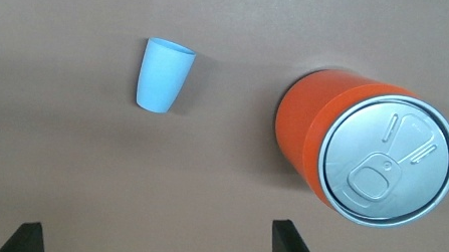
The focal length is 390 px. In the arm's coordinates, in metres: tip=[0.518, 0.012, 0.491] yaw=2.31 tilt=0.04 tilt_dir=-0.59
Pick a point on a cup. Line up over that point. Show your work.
Cup: at (164, 74)
Going straight down, the gripper lands at: (187, 84)
Error right in the image ≈ -0.034 m
Error up in the image ≈ 0.023 m
Image right, in the arm's axes = (cos(yaw), sin(yaw)) = (cos(2.31), sin(2.31)) = (-0.674, 0.739)
Image up, in the arm's axes = (-sin(yaw), cos(yaw)) = (-0.739, -0.674)
Move = error right × image right + error up × image up = -0.034 × (-0.674, 0.739) + 0.023 × (-0.739, -0.674) = (0.006, -0.041) m
New position = tip + move = (0.518, 0.012) + (0.006, -0.041) = (0.524, -0.029) m
Length of the move = √(0.006² + (-0.041)²) = 0.041 m
Already lined up (within 0.02 m)? 0.041 ≥ 0.02, so no
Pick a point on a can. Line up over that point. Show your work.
Can: at (369, 145)
Going straight down, the gripper lands at: (187, 84)
Error right in the image ≈ 0.219 m
Error up in the image ≈ -0.051 m
Image right, in the arm's axes = (cos(yaw), sin(yaw)) = (cos(2.31), sin(2.31)) = (-0.674, 0.739)
Image up, in the arm's axes = (-sin(yaw), cos(yaw)) = (-0.739, -0.674)
Move = error right × image right + error up × image up = 0.219 × (-0.674, 0.739) + (-0.051) × (-0.739, -0.674) = (-0.110, 0.196) m
New position = tip + move = (0.518, 0.012) + (-0.110, 0.196) = (0.408, 0.208) m
Length of the move = √((-0.110)² + 0.196²) = 0.225 m
Already lined up (within 0.02 m)? 0.225 ≥ 0.02, so no
